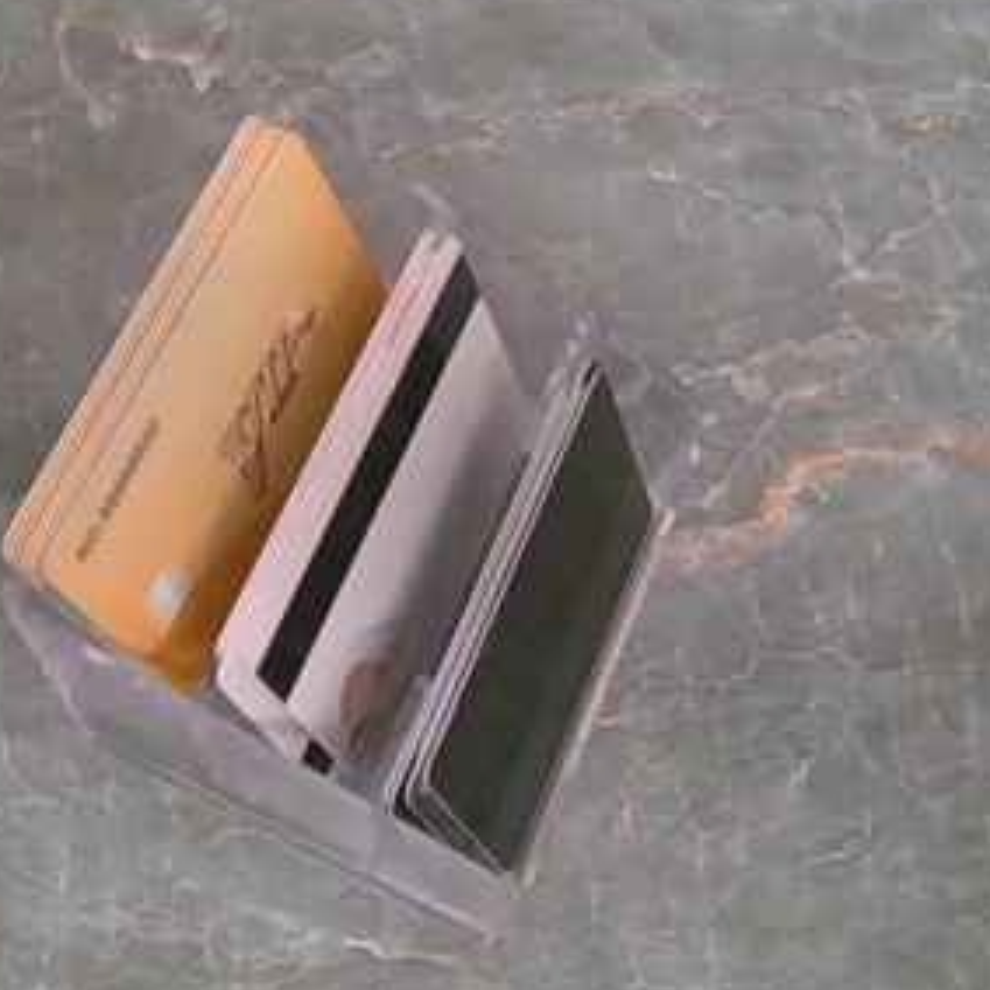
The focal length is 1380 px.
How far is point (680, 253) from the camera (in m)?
0.326
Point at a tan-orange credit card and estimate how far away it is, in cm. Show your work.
Location: (166, 519)
Edge pixels: (106, 637), (330, 189)
Size in pixels = sqrt((330 - 106)**2 + (637 - 189)**2) = 501 px
Real size ~ 8.5 cm
Distance from the camera = focal length * real size / size in pixels = 1380 * 8.5 / 501 = 23.4 cm
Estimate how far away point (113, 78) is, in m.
0.296
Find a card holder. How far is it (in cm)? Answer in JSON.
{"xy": [187, 739], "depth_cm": 24.1}
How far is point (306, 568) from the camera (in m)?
0.224
